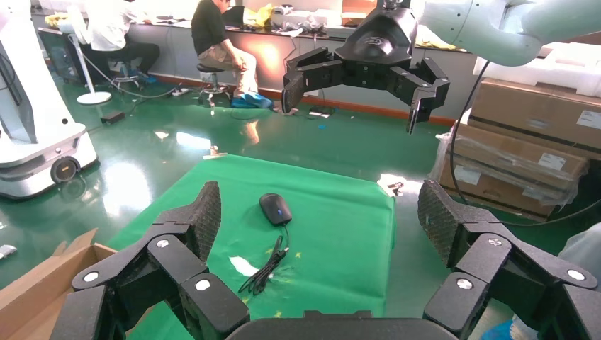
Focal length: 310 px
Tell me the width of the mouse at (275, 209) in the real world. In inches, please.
About 2.4 in
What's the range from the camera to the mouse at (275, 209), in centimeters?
About 75.6 cm
